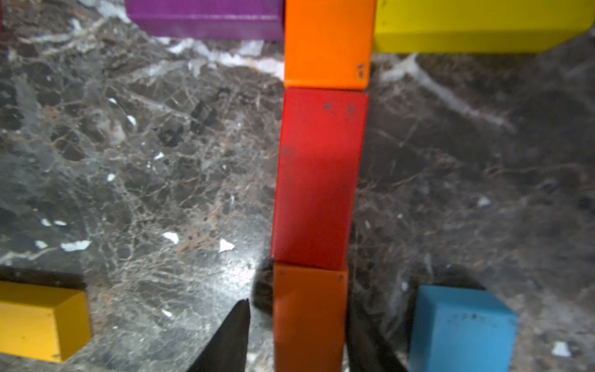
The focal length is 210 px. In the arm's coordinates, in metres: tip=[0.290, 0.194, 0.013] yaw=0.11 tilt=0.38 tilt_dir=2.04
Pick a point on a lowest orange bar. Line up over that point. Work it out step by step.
Lowest orange bar: pixel (308, 342)
Going straight down, the gripper lands at: (295, 310)
Error right in the picture ≈ 0.007 m
Error up in the picture ≈ -0.004 m
Picture right, in the arm's axes = (cos(yaw), sin(yaw)) = (cos(0.11), sin(0.11)) = (0.994, 0.110)
Picture up, in the arm's axes = (-sin(yaw), cos(yaw)) = (-0.110, 0.994)
Move = error right × picture right + error up × picture up = 0.007 × (0.994, 0.110) + (-0.004) × (-0.110, 0.994) = (0.007, -0.003) m
Goal = tip + move = (0.290, 0.194) + (0.007, -0.003) = (0.297, 0.191) m
Length of the move = √(0.007² + (-0.003)²) = 0.008 m
Lined up already (within 0.02 m)? 0.008 < 0.02, so yes
